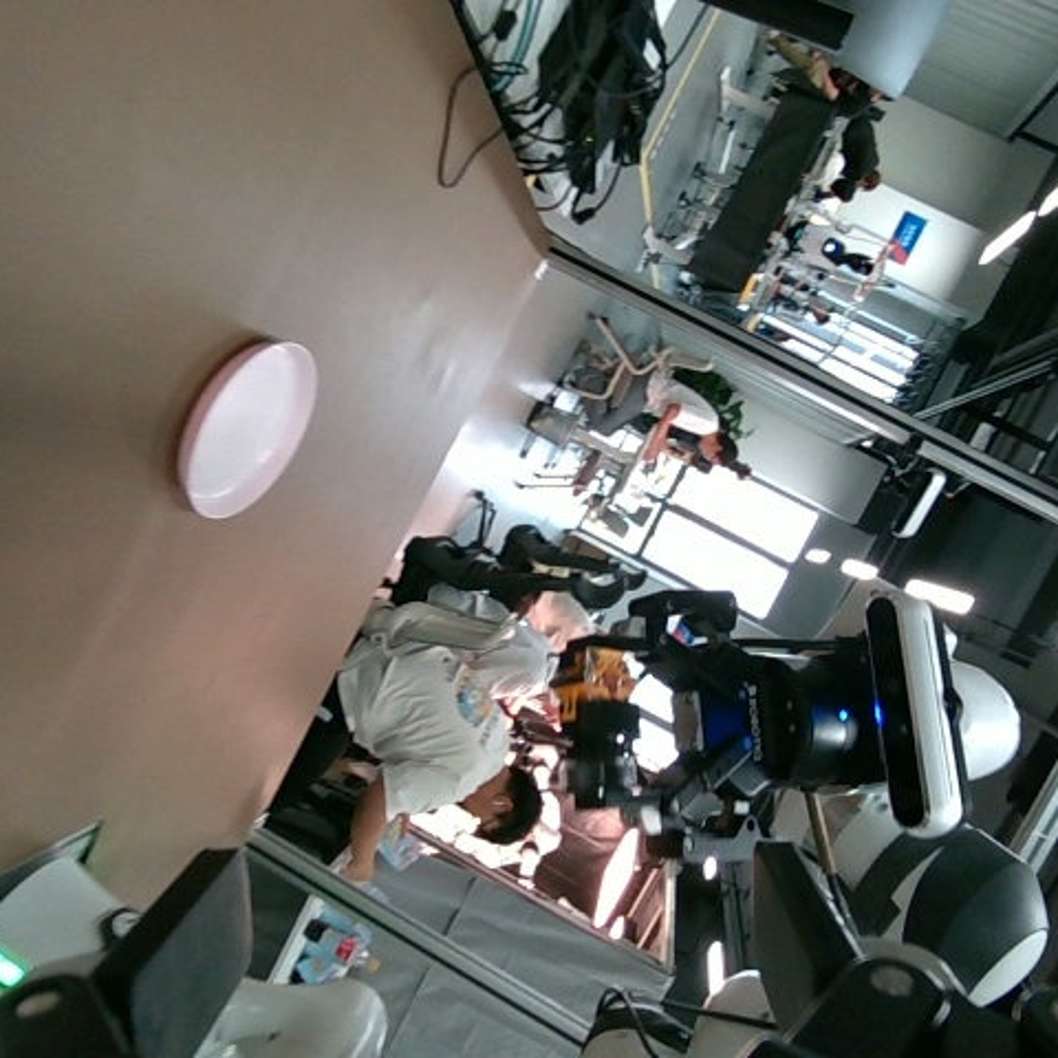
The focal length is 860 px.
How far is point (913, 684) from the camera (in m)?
0.39
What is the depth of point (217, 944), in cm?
13.5
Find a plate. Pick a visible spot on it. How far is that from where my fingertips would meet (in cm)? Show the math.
Where the fingertips would meet: at (506, 861), depth ≈ 16.4 cm
Plate: at (247, 424), depth ≈ 80.8 cm
Ahead = object depth − fingertip depth = 80.8 − 16.4 = 64.4 cm
Right of the fingertips ≈ -28.6 cm
Down from the fingertips ≈ -17.0 cm
Distance = √(ahead² + right² + down²) = √(64.4² + (-28.6)² + (-17.0)²) = 72.5 cm
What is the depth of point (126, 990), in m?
0.11
